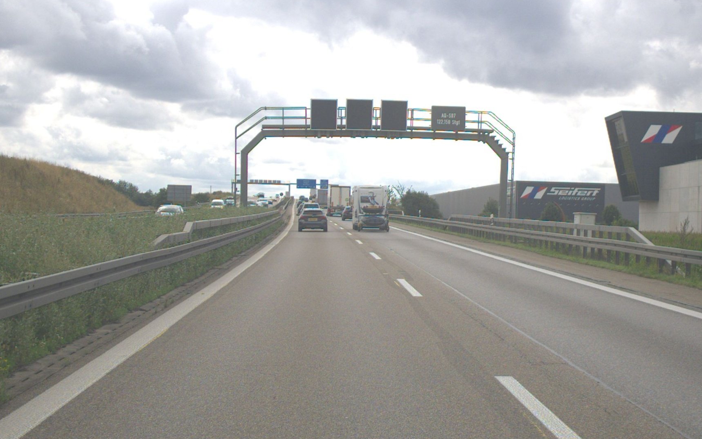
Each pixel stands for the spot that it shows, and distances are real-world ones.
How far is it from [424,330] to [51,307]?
5442 millimetres

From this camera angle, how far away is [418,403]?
444 inches

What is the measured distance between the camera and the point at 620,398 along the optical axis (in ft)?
38.2

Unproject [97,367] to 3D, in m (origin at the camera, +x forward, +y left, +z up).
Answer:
(13.51, 2.44, -1.42)

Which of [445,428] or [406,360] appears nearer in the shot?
[445,428]

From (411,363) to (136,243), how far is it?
9813 millimetres

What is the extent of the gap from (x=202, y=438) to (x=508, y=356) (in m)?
6.10

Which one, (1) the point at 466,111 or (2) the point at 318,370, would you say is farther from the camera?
(1) the point at 466,111

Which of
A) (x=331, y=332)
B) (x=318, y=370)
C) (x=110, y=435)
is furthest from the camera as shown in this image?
(x=331, y=332)

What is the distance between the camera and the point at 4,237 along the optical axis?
15.8 m

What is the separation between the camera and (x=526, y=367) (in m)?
13.9

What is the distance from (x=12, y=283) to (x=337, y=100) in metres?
59.1

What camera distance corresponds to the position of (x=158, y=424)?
10.2 meters

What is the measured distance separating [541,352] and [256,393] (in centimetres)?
470

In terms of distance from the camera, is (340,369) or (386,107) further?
(386,107)

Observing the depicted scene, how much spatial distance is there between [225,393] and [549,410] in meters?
2.73

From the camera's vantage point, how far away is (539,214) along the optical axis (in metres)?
69.6

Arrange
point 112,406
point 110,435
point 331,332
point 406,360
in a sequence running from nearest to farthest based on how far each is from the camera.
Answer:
point 110,435, point 112,406, point 406,360, point 331,332

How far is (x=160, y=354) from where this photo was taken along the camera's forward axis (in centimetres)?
1496

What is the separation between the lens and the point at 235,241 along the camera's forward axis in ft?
128

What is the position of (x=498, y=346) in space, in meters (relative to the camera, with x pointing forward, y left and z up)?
(15.98, -1.69, -1.44)

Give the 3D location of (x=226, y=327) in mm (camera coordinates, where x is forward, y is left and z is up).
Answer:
(18276, 1629, -1395)

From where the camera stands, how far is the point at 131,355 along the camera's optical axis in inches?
579
